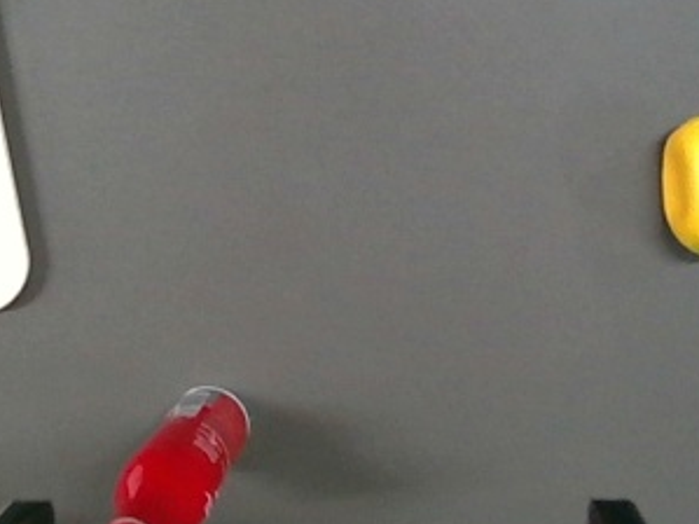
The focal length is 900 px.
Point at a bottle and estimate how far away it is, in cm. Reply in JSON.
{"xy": [174, 478], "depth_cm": 45.5}
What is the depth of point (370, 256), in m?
0.571
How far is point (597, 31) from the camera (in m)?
0.551
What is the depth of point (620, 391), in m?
0.575
